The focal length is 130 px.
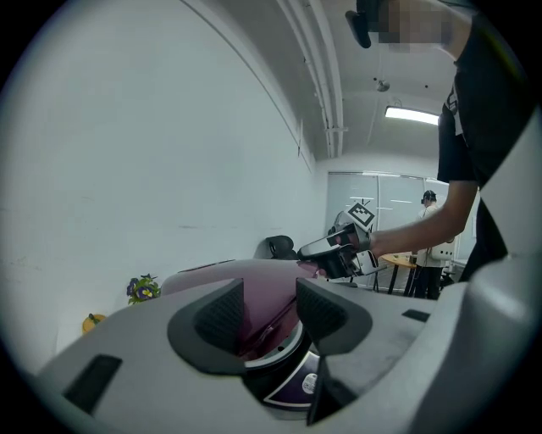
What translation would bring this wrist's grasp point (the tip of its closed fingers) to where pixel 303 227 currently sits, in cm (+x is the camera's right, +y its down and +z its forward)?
(55.5, 11.4, 196.6)

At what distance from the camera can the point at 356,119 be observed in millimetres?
2097

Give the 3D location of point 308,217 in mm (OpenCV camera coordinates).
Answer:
(752, -3, 2404)

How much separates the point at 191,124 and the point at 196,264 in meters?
0.567

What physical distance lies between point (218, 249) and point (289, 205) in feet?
3.246

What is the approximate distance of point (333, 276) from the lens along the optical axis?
10.06 inches

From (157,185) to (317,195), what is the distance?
9.202 feet

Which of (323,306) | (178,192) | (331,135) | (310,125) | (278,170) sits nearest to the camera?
(323,306)

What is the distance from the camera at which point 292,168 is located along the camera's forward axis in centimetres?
143.4

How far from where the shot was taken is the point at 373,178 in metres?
2.289

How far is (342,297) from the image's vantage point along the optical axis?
60mm

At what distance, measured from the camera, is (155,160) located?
0.993 feet

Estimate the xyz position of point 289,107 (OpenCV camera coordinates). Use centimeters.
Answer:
(24.9, -141.5, 132.6)

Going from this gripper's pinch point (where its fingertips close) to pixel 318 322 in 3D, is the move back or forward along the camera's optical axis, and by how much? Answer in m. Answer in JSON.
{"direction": "back", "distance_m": 0.044}

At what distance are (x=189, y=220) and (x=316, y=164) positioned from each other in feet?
9.938

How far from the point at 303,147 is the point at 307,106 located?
113.7cm

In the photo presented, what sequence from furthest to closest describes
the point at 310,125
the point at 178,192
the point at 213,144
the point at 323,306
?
the point at 310,125
the point at 213,144
the point at 178,192
the point at 323,306

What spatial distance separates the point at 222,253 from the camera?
59.7 centimetres

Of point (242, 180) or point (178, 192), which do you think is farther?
point (242, 180)

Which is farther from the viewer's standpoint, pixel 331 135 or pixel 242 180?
pixel 331 135

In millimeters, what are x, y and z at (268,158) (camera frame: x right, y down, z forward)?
(-7, -455, 938)

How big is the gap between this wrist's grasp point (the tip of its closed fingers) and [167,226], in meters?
0.436

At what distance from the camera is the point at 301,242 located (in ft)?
6.673

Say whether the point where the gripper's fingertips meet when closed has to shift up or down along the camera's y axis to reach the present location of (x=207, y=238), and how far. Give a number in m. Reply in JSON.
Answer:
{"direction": "down", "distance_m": 0.038}

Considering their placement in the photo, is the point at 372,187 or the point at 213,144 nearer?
the point at 213,144

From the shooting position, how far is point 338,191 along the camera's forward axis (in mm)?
2600

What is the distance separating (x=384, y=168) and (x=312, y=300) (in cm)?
344.3
